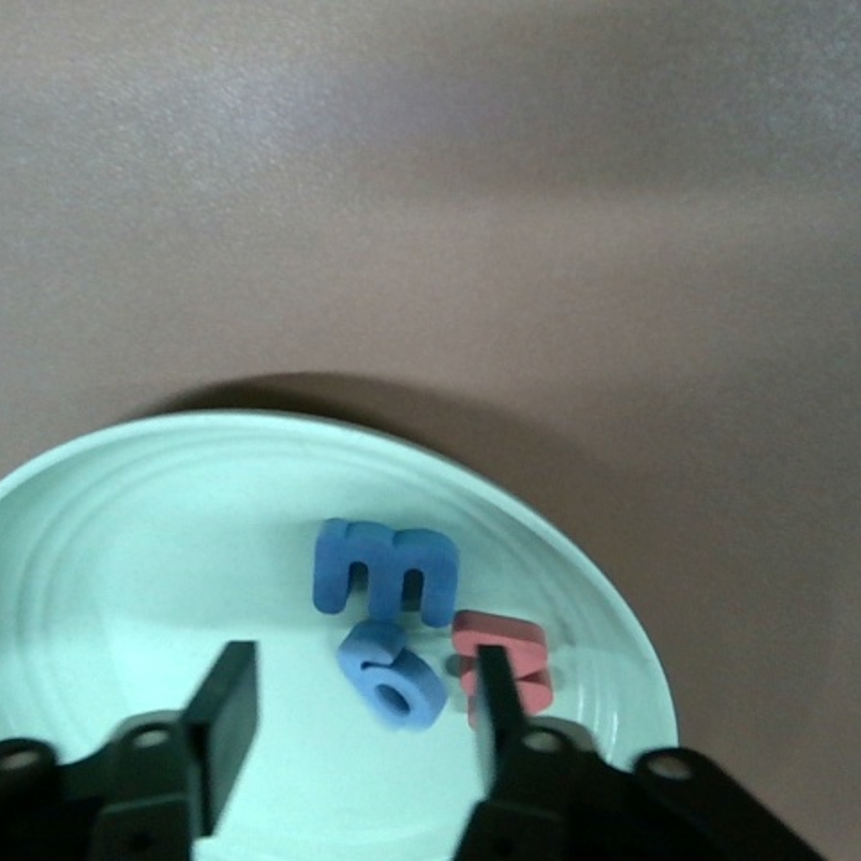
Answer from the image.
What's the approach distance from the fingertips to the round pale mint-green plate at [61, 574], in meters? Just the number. 0.029
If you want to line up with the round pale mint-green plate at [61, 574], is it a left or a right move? left
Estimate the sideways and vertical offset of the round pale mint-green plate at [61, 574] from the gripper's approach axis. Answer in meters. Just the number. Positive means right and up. [-0.086, 0.022]
